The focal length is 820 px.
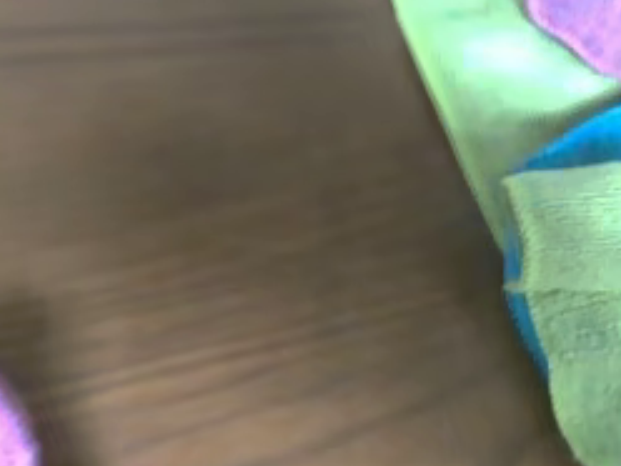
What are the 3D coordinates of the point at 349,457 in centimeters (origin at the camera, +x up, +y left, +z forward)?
(-7.2, -1.2, 25.9)

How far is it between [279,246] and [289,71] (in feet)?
0.22

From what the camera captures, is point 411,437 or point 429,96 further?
point 429,96

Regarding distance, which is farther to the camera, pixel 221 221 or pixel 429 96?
pixel 429 96

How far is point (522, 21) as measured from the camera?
1.055ft

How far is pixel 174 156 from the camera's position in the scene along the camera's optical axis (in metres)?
0.28

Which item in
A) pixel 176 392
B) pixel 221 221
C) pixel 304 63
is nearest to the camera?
pixel 176 392

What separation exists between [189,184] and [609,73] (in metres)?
0.16

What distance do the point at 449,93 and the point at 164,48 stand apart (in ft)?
0.35

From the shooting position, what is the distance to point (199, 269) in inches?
10.51

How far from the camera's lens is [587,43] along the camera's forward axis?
0.31 meters

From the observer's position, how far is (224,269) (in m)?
0.27

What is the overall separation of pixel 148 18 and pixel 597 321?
0.616 feet

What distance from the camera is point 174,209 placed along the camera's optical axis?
27.2cm

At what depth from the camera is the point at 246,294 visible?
0.881ft

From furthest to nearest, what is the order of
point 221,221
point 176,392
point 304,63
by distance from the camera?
point 304,63
point 221,221
point 176,392

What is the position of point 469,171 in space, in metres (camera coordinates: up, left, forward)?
(0.022, -0.058, 0.303)

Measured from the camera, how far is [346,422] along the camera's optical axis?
0.862 ft

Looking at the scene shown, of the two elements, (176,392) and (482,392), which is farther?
(482,392)

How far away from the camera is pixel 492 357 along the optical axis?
0.927 ft

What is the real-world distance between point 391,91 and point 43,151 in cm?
12.8

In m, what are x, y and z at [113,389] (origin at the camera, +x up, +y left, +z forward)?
(-0.048, 0.061, 0.248)
